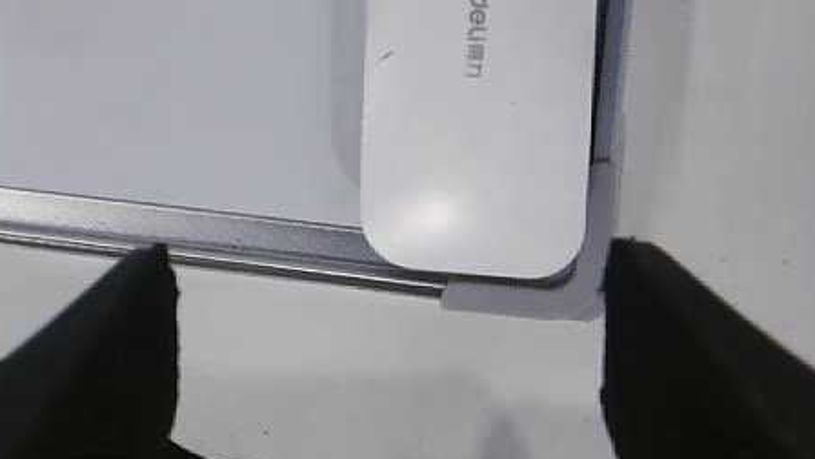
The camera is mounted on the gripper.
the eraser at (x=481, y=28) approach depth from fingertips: 5.1 in
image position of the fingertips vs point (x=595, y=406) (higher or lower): higher
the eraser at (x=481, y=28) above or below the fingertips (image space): above
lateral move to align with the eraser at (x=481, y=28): 1.1 in to the right
